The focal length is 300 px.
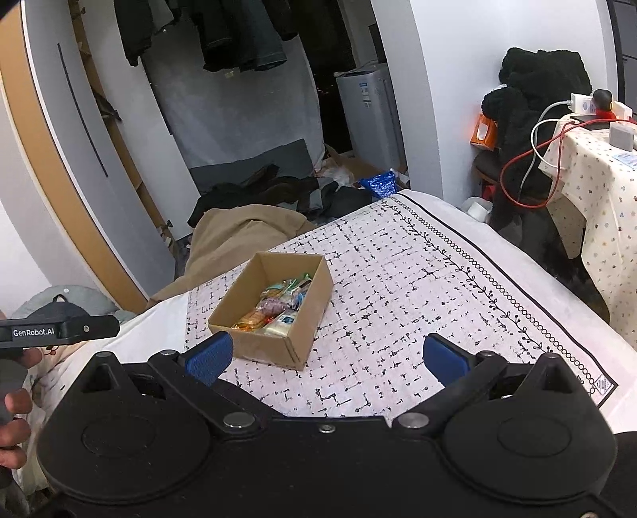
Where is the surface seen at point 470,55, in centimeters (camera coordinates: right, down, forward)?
(54.1, -78.0, 81.9)

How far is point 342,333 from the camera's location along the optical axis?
20.17 inches

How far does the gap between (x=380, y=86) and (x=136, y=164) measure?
1563 mm

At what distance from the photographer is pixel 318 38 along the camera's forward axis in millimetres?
1711

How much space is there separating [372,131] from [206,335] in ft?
4.573

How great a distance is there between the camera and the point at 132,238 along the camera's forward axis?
45.46 inches

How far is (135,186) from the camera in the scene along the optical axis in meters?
1.566

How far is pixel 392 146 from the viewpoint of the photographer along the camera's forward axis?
1.511 m

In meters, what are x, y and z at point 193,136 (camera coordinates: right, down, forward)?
(-0.910, -0.849, 1.742)

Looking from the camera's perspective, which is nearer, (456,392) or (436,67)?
(456,392)

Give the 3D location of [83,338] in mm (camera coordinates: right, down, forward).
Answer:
(-180, 56, 158)

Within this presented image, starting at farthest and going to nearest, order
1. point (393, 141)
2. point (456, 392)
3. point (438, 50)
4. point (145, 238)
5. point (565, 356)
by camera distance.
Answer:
point (393, 141) > point (145, 238) > point (438, 50) > point (565, 356) > point (456, 392)

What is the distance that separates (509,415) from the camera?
50 mm

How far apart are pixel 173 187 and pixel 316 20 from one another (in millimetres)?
1577

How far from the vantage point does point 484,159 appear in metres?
0.969

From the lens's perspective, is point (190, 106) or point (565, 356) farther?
point (190, 106)

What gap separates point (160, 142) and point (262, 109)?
73.7cm

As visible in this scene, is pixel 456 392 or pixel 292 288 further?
pixel 292 288

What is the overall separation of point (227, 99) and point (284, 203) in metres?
0.864

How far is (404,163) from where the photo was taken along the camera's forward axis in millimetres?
1572

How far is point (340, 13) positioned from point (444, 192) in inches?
67.54

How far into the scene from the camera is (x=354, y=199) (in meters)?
1.656

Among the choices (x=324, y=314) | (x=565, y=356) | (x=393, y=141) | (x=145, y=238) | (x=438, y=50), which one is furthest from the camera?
(x=393, y=141)
